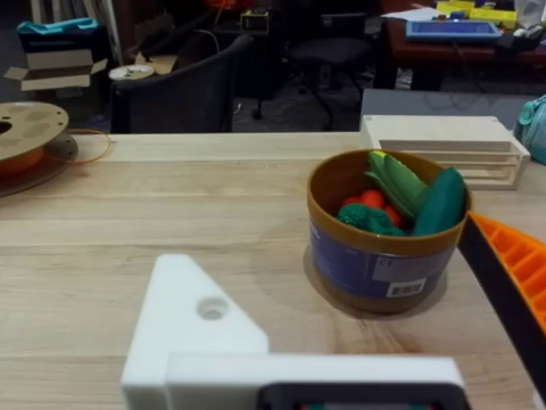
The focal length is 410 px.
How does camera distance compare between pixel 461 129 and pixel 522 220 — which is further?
pixel 461 129

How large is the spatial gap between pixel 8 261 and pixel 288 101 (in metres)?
2.72

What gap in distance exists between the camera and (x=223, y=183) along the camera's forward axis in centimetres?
54.4

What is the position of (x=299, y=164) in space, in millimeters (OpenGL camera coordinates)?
(37, 57, -585)

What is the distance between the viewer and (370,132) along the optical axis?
548 mm

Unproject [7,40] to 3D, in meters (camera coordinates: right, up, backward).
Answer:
(-2.847, 1.760, -4.407)

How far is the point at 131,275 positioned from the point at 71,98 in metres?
2.85

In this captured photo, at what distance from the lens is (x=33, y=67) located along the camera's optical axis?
2.94 meters

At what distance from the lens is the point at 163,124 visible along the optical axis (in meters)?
1.00

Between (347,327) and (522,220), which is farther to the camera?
(522,220)

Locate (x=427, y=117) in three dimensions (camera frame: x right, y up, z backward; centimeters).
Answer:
(21.4, 12.1, -58.1)

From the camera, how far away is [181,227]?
47.1 centimetres

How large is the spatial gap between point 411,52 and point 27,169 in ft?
4.12

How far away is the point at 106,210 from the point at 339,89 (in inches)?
114.17

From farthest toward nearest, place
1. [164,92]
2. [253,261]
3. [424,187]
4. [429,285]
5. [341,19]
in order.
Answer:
1. [341,19]
2. [164,92]
3. [253,261]
4. [424,187]
5. [429,285]

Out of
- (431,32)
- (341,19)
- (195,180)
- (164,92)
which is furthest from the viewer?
(341,19)

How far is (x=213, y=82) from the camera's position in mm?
1071

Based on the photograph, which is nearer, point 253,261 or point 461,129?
point 253,261

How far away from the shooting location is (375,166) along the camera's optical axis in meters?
0.40

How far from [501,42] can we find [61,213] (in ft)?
4.59

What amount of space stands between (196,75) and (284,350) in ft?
2.71

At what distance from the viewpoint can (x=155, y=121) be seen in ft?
3.20

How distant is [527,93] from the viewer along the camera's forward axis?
61.03 inches
